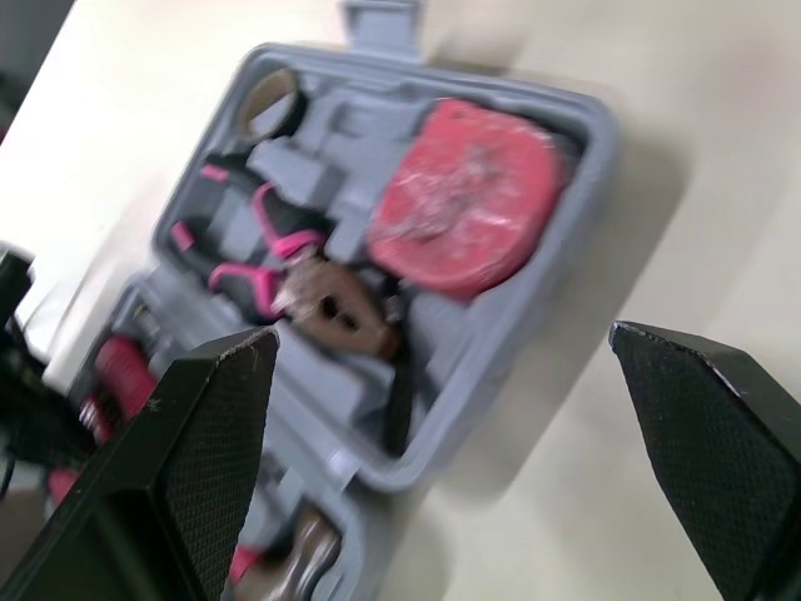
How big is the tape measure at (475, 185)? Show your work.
Physical size ≈ 5.8 cm
Edge pixels: (425, 289), (510, 114)
Apparent size = √((510 − 425)² + (289 − 114)²) = 195 px
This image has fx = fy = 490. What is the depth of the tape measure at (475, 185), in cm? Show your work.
Depth = focal length × physical size / apparent size = 490 × 5.8 / 195 = 14.6 cm
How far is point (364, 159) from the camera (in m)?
0.195
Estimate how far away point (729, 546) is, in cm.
6.8
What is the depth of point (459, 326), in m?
0.149
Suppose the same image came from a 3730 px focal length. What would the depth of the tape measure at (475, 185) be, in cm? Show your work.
Depth = focal length × physical size / apparent size = 3730 × 5.8 / 195 = 110.9 cm
